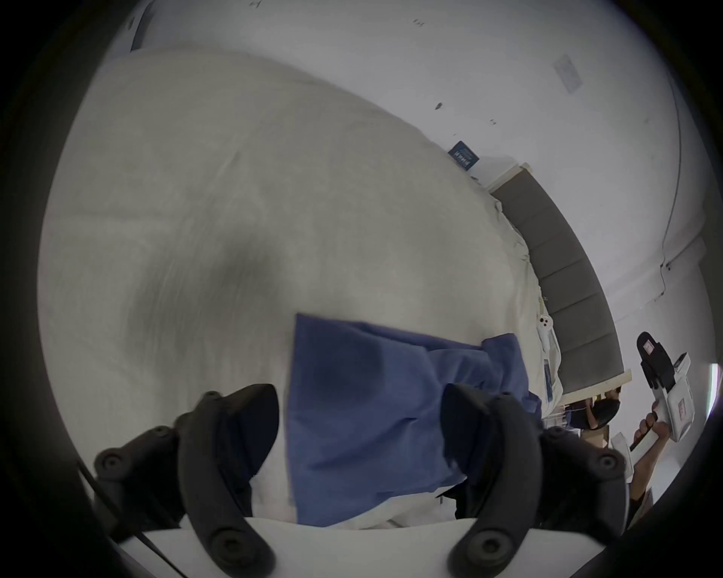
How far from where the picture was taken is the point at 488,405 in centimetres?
7.0

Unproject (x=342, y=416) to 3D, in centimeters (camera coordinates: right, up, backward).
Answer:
(-1.5, -9.8, -14.6)

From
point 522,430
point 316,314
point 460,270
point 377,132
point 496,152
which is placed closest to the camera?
point 522,430

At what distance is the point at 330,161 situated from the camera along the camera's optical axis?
273mm

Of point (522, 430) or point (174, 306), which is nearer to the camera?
point (522, 430)

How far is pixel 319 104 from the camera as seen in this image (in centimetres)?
35.9

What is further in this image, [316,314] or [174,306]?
[316,314]

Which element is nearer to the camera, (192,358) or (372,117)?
(192,358)

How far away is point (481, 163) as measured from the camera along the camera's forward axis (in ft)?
3.173

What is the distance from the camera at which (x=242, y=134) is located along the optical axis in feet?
0.661

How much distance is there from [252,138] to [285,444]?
33.3cm

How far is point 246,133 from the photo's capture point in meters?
0.205

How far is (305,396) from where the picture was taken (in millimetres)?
141

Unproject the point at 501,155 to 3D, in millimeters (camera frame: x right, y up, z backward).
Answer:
(806, 774, -897)

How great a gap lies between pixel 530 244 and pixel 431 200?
0.730m

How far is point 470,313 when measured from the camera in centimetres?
33.0

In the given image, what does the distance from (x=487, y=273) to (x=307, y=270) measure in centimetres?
43.1

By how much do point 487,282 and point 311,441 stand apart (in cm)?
45.1

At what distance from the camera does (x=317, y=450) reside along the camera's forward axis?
127 millimetres

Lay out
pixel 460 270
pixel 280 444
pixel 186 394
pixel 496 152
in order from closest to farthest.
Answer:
pixel 186 394 < pixel 280 444 < pixel 460 270 < pixel 496 152

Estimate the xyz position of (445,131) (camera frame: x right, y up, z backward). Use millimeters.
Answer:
(421, 801, -833)

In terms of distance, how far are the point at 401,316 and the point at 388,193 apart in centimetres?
20.5

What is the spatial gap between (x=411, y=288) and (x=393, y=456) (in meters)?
0.189
